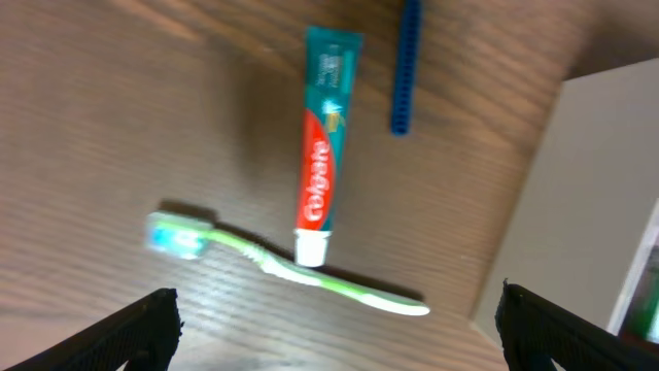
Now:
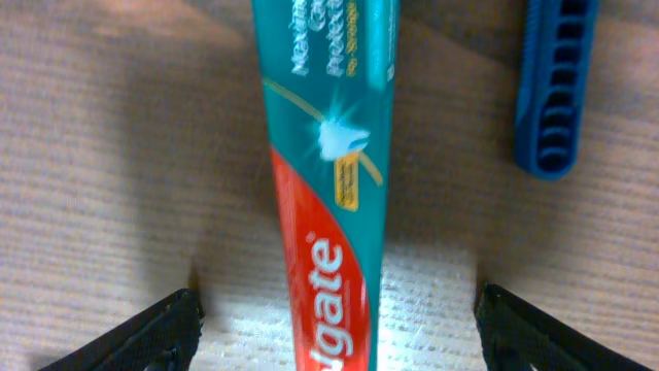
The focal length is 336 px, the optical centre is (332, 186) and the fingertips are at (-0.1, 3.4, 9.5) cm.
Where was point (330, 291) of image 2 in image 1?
[322, 161]
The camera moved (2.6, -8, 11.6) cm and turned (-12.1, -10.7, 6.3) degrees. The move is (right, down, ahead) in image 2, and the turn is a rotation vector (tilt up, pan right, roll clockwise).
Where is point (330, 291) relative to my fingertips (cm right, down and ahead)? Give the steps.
In image 1: (322, 161)
Lens distortion: small
With the camera's turn undone = (322, 161) rotated by (12.1, 10.7, -6.3) degrees = (379, 84)
Disparity in y = 84 - 291 = -207 px
Pixels from centre = 84 - 186 = -102 px
Depth = (focal length · move down - pixels from centre · move ahead) / disparity = (336 · (-8) - (-102) · 11.6) / (-207) = (-2688 - (-1183.2)) / (-207) = -1504.8 / (-207) = 7.3 cm
Right of the camera = (x - centre x) · depth / focal length = (330 - 332) · 7.3 / 336 = 0.0 cm
Down from the camera = (y - centre y) · depth / focal length = (291 - 186) · 7.3 / 336 = 2.3 cm
Offset = (right, down, depth) - fingertips = (0.0, 2.3, 7.3) - (-0.1, 3.4, 9.5) = (0.1, -1.1, -2.2) cm
Would closing now pinch that exact spot? no
